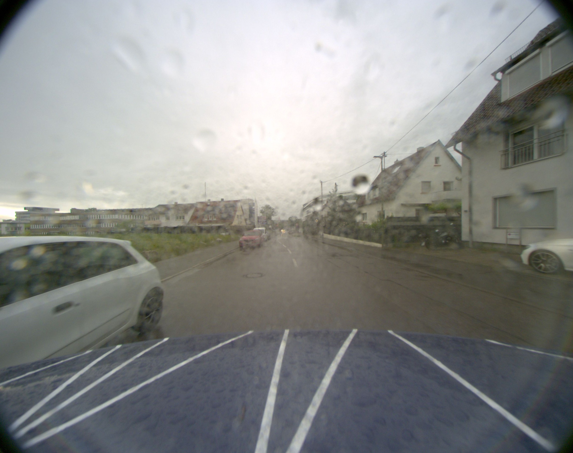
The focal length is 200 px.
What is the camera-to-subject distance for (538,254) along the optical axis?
19.0ft

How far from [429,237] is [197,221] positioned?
48.7 meters

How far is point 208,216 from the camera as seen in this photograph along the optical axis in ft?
161

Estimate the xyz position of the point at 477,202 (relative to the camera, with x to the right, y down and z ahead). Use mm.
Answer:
(10157, -1378, 10749)

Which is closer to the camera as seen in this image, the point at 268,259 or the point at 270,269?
the point at 270,269

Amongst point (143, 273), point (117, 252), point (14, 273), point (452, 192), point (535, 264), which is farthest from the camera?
point (452, 192)

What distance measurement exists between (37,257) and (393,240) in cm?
1473

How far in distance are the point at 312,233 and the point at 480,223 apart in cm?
3612

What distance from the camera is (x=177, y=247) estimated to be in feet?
46.3

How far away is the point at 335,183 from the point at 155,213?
45.1 metres

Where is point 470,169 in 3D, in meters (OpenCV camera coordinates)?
(9.97, -3.24, 11.00)

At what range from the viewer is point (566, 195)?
24.2 feet

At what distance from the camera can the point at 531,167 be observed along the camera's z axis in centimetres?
840

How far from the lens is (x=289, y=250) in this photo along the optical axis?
1410cm

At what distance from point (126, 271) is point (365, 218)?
89.0ft

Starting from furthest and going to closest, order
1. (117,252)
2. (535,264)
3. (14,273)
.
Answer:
(535,264)
(117,252)
(14,273)

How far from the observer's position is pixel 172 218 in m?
51.3

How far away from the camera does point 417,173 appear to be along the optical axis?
64.4 feet

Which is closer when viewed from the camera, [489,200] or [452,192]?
[489,200]

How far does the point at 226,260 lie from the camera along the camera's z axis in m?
11.1

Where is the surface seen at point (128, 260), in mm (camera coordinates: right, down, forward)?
(-2509, 490, 3167)

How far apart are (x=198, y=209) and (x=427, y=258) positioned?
52.1 metres

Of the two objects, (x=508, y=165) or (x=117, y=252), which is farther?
(x=508, y=165)
